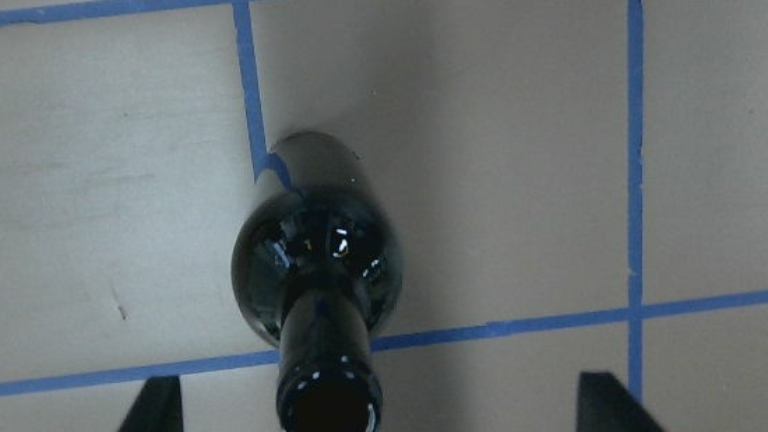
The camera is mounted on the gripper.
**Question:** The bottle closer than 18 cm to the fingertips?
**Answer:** Yes.

